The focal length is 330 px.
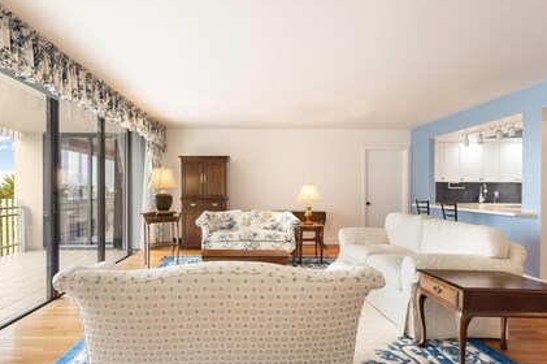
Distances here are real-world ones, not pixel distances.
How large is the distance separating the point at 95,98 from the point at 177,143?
10.3ft

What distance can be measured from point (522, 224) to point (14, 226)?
290 inches

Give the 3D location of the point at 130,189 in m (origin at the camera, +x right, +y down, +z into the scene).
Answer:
(-2.63, 0.13, 5.80)

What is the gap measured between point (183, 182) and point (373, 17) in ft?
15.7

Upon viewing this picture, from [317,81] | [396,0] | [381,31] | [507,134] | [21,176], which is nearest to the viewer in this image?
[396,0]

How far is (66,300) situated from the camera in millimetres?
3350

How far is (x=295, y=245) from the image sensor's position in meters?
5.22

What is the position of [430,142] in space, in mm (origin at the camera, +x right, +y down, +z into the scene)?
(3068, -775, 6773)

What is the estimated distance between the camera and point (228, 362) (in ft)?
5.10

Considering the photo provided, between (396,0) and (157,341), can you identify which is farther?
(396,0)

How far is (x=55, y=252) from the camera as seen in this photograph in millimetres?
3391

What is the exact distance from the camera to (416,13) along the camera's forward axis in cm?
251

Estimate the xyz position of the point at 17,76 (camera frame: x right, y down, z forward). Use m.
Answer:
(-2.20, -0.90, 2.67)

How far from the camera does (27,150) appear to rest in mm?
4605

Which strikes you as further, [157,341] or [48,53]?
[48,53]

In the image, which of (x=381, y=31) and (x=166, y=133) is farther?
(x=166, y=133)

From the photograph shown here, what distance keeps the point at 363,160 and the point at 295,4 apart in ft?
16.9

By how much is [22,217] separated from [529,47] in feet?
22.8

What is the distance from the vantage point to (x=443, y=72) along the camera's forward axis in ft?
12.5

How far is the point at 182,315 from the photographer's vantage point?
147cm

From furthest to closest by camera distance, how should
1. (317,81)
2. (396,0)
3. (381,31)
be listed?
(317,81) > (381,31) > (396,0)

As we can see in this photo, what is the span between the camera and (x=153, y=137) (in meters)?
5.87

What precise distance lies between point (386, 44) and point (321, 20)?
0.79 m
